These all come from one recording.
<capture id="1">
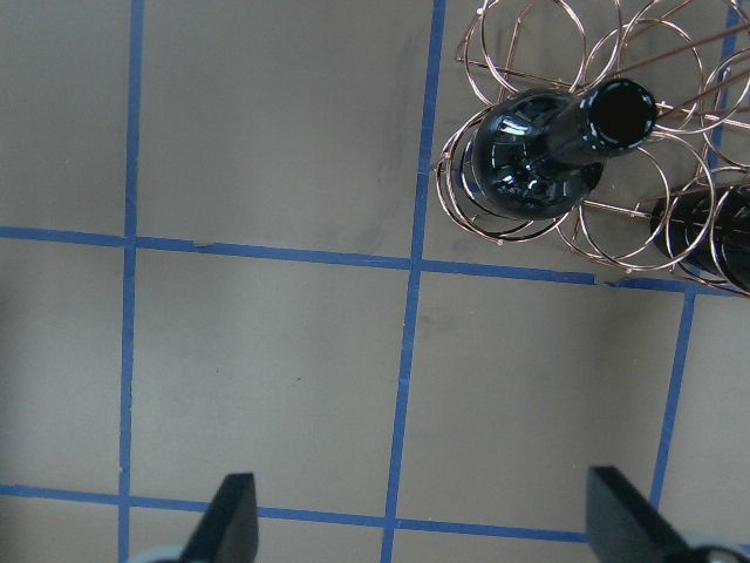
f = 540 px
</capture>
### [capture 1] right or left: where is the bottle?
Right.

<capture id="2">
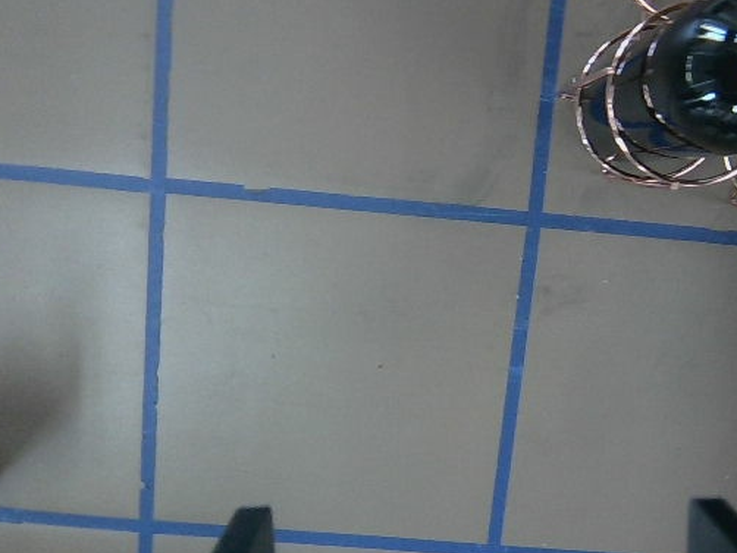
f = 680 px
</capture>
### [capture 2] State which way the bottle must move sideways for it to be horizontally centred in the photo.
Left.

